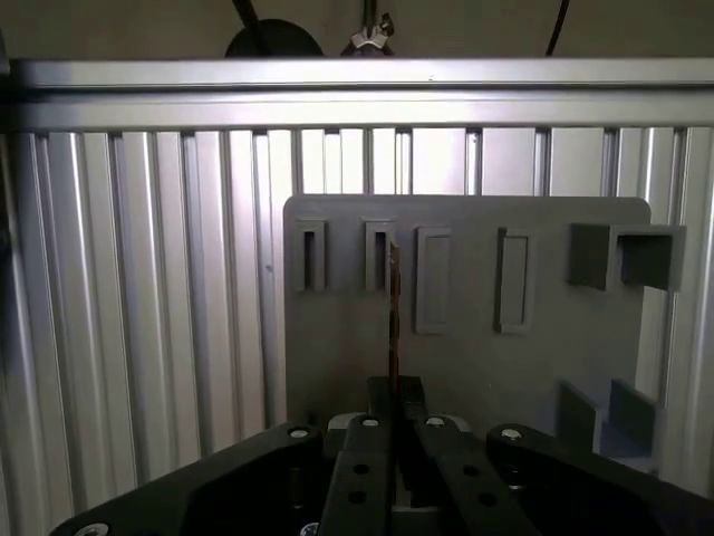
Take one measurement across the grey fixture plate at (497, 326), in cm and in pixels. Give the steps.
Actual size ≈ 20.5 cm
Opposite edges: (285, 312), (640, 317)
Size in the image = √((640 - 285)² + (317 - 312)²) = 355 px
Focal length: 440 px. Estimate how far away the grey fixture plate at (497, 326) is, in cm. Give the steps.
Depth = focal length · actual size / size in the image = 440 · 20.5 / 355 = 25.4 cm
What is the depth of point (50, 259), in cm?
24.9
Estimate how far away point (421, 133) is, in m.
0.244
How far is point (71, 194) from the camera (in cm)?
24.4
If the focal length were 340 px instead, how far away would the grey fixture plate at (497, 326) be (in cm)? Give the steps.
Depth = focal length · actual size / size in the image = 340 · 20.5 / 355 = 19.6 cm
